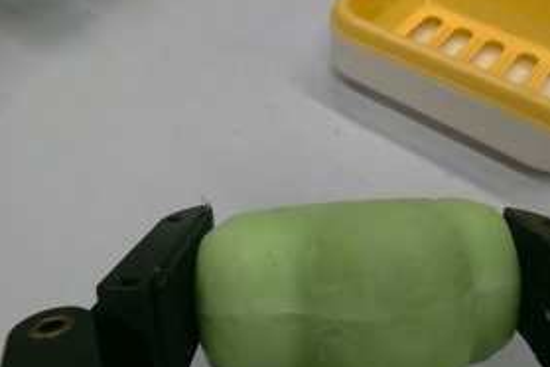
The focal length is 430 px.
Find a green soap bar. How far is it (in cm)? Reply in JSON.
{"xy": [357, 293], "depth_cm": 7.1}
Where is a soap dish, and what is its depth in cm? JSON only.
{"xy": [521, 60], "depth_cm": 21.1}
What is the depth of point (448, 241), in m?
0.07
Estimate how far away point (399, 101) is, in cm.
19.6
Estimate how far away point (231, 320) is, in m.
0.07
